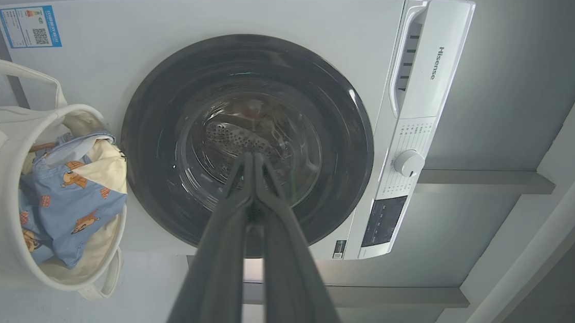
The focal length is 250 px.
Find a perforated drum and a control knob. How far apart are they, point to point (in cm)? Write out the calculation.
Perforated drum: pixel (233, 138), depth ≈ 55.1 cm
Control knob: pixel (408, 163), depth ≈ 50.4 cm
Gap in the image plane ≈ 35.8 cm
Depth gap = 55.1 - 50.4 = 4.7 cm
Straight-line distance = sqrt(gap in the image plane^2 + depth gap^2) = sqrt(35.8^2 + 4.7^2) = 36.1 cm
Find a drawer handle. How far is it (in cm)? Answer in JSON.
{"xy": [411, 52], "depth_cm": 43.1}
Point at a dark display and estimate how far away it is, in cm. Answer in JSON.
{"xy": [383, 220], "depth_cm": 60.0}
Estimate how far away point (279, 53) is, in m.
0.41
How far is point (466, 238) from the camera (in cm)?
157.3
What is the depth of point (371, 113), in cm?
47.5
